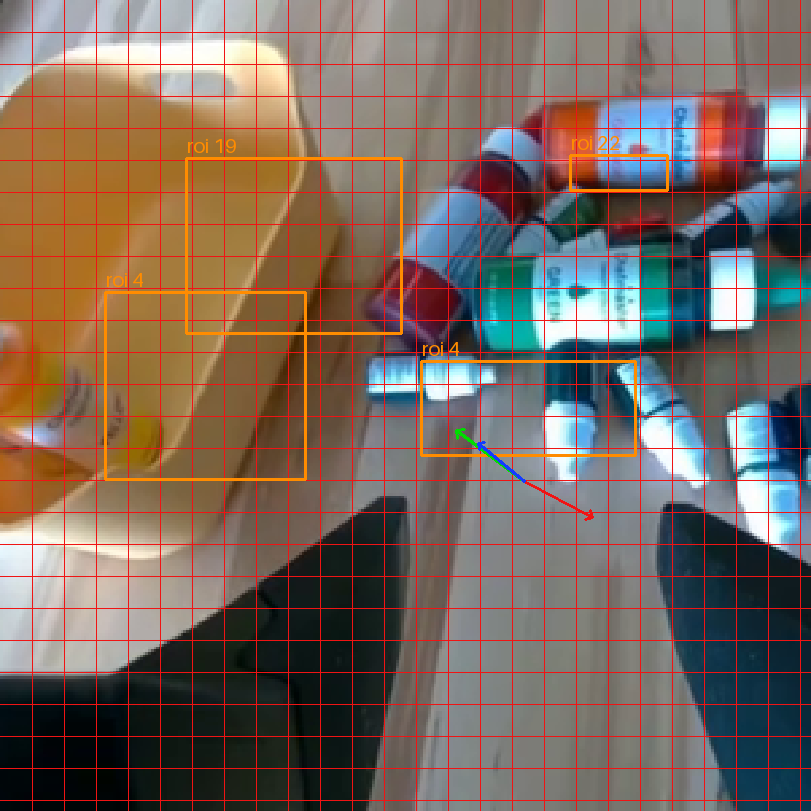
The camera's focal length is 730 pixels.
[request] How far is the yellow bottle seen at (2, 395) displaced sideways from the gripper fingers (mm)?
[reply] left by 172
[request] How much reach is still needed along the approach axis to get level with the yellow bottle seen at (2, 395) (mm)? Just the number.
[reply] 134
